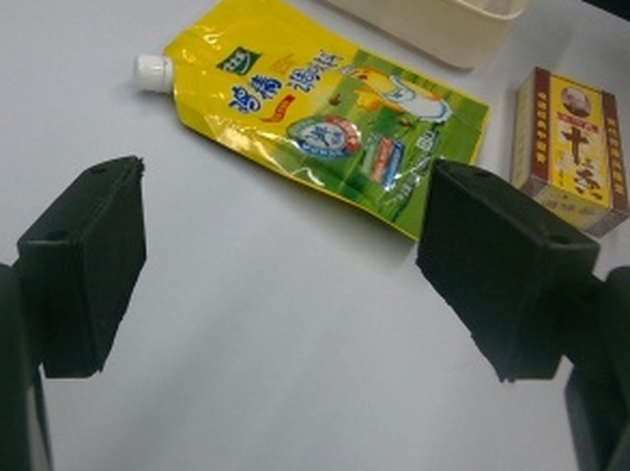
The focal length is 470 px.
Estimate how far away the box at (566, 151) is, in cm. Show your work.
Physical size ~ 6.7 cm
Edge pixels: (514, 151), (622, 151)
Size in the image = 622 - 514 = 108 px
Depth = focal length * physical size / size in the image = 470 * 6.7 / 108 = 29.2 cm
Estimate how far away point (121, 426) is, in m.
0.18
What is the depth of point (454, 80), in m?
0.35
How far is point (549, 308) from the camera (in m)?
0.08
